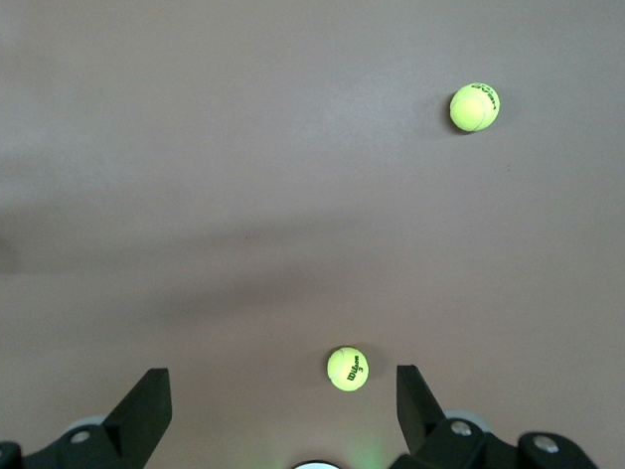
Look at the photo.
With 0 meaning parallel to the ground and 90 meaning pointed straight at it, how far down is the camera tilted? 79 deg
